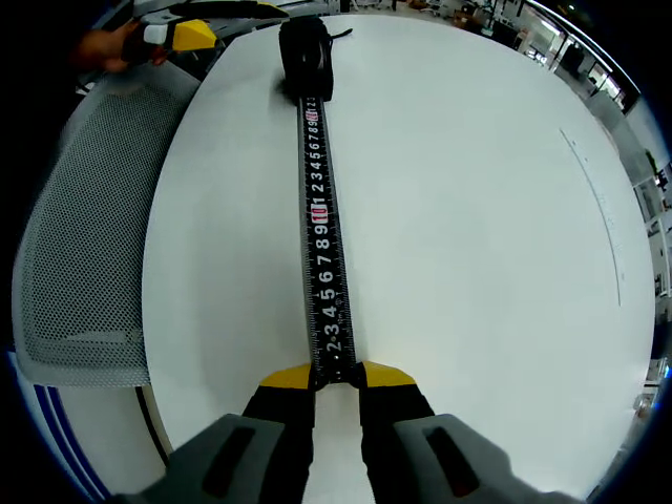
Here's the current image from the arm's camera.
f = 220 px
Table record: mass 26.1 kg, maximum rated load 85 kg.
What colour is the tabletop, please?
White
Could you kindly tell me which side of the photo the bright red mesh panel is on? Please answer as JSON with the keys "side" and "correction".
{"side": "left", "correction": "The mesh panel is grey, not bright red."}
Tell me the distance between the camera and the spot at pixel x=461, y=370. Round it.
12 cm
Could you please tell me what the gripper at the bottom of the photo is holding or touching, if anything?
The gripper is holding the free end of an extended black measuring tape.
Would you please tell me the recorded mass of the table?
The recorded mass of the table is 26.1 kg.
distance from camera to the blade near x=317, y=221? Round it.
13 cm
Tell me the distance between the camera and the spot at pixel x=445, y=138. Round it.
16 cm
